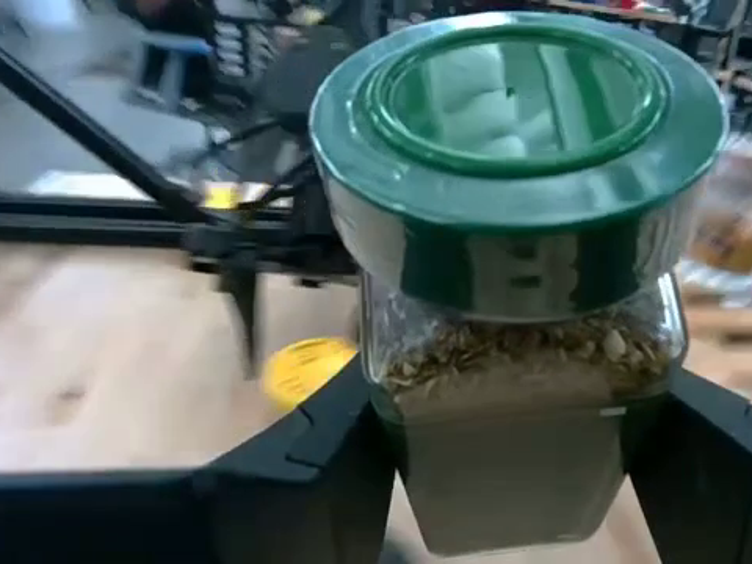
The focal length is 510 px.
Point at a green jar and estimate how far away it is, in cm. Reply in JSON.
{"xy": [520, 127], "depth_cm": 6.8}
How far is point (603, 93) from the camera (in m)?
0.070
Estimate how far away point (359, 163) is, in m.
0.061
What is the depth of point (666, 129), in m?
0.063
